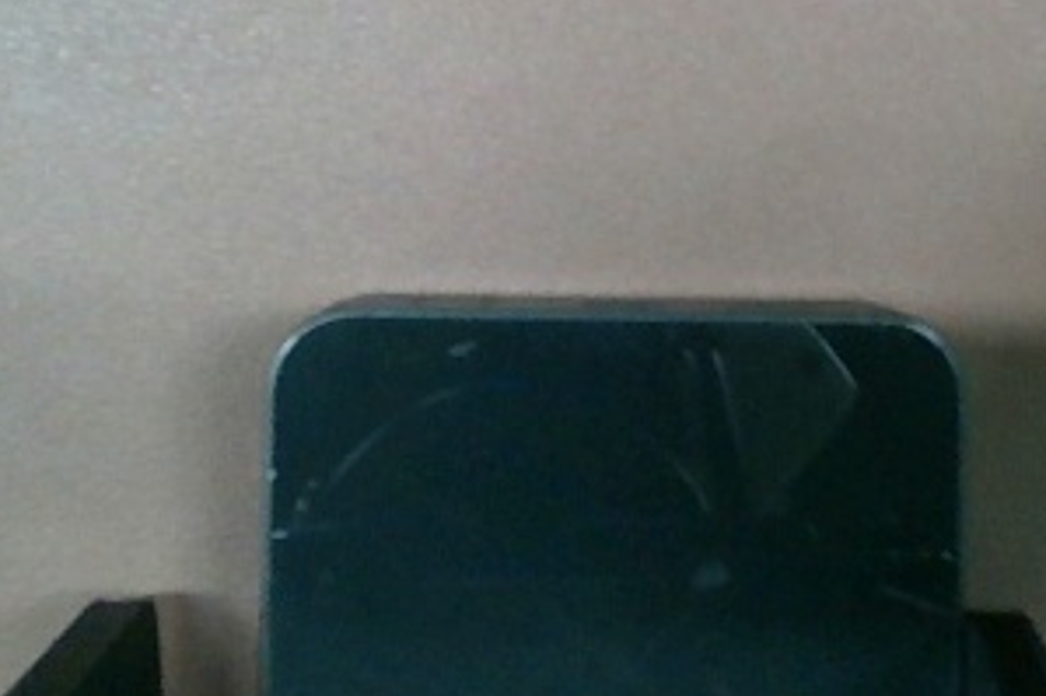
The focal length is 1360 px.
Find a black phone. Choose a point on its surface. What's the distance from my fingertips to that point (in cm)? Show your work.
Where the fingertips would meet: pixel (570, 645), depth ≈ 16.4 cm
Black phone: pixel (613, 606), depth ≈ 13.1 cm
Forward = object depth − fingertip depth = 13.1 − 16.4 = -3.3 cm
Right of the fingertips ≈ 0.6 cm
Down from the fingertips ≈ -1.6 cm
Total distance = √(forward² + right² + down²) = √((-3.3)² + 0.6² + (-1.6)²) = 3.7 cm
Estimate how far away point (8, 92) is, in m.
0.148
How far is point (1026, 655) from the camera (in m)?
0.134
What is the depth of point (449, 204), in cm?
15.1
